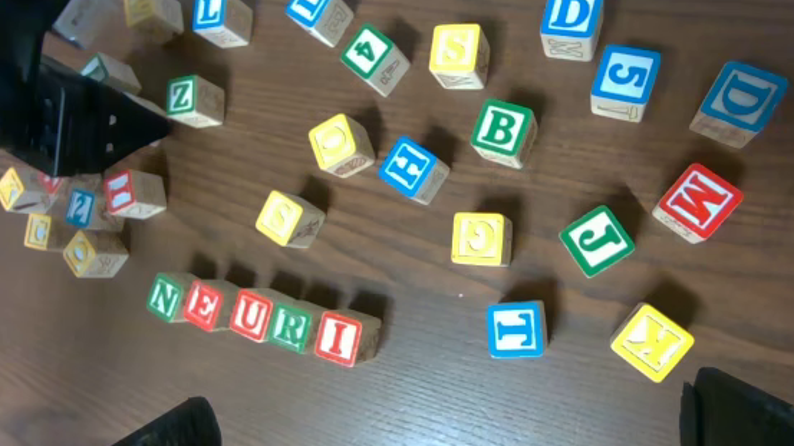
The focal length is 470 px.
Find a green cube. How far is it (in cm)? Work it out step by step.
Pixel: (596, 240)
Endpoints: (573, 258), (620, 226)
Size in the image = √((620 − 573)² + (258 − 226)²) = 57 px
Actual size ≈ 3.0 cm
Depth = focal length × actual size / size in the image = 470 × 3.0 / 57 = 24.7 cm
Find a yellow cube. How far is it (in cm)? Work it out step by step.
Pixel: (481, 231)
Endpoints: (452, 237), (511, 241)
Size in the image = √((511 − 452)² + (241 − 237)²) = 59 px
Actual size ≈ 3.5 cm
Depth = focal length × actual size / size in the image = 470 × 3.5 / 59 = 27.9 cm
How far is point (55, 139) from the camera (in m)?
0.31
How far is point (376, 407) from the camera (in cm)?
32.1
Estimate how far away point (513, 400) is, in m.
0.29
